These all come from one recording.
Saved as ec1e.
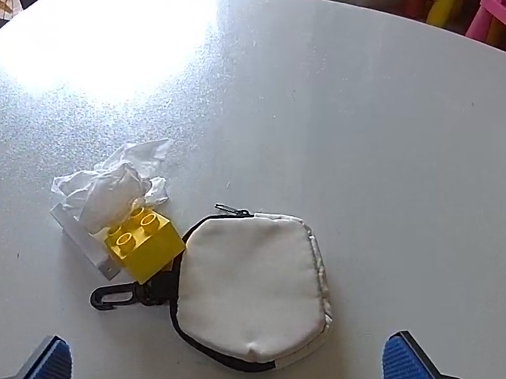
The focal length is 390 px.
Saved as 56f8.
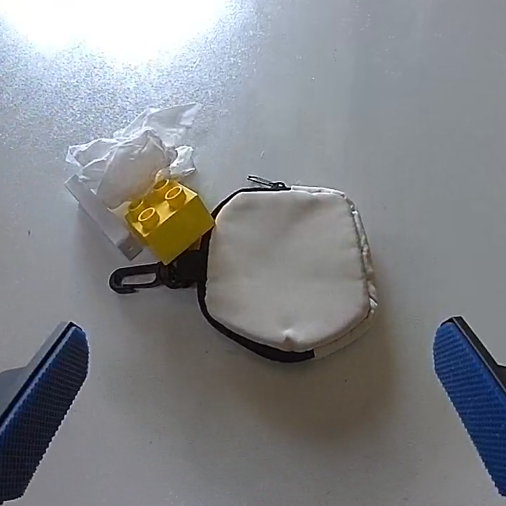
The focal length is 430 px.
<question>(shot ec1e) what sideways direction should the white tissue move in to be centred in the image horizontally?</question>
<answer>right</answer>
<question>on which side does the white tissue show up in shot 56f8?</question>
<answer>left</answer>
